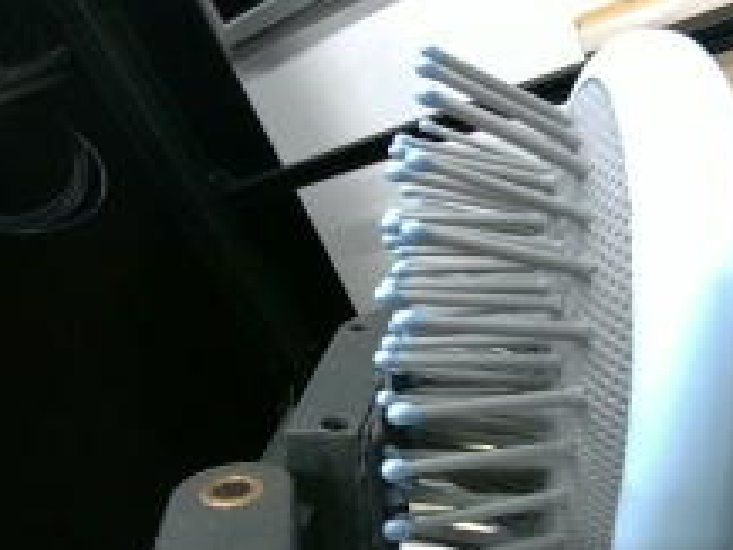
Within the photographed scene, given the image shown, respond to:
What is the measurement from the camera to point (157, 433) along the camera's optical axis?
1500 mm

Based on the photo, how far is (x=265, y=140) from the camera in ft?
4.651

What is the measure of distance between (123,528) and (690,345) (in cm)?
152.6

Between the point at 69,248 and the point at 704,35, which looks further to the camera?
the point at 69,248

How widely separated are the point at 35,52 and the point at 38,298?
1.397 feet

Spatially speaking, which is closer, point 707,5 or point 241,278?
point 707,5

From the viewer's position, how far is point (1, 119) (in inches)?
54.90

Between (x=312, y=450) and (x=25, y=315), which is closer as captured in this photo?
(x=312, y=450)

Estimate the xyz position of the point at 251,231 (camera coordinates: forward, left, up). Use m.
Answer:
(1.510, 0.217, 0.084)

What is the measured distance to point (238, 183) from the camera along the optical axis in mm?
1436

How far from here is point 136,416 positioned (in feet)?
4.853

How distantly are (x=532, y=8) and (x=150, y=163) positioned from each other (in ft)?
2.479

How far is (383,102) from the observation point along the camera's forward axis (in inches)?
58.37

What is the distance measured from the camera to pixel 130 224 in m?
1.503

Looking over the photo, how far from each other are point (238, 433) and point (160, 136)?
2.040ft

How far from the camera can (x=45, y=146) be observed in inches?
56.61

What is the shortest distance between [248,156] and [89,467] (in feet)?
2.093

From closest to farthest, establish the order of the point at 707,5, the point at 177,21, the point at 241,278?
1. the point at 707,5
2. the point at 177,21
3. the point at 241,278

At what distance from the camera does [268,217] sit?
1.482m

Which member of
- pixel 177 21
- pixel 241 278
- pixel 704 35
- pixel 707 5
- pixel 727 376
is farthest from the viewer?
pixel 241 278

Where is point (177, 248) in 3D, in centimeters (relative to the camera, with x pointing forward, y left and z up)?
(155.3, 36.7, 5.1)

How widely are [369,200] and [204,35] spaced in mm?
471

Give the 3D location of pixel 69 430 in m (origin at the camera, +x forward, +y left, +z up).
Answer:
(1.399, 0.521, -0.280)
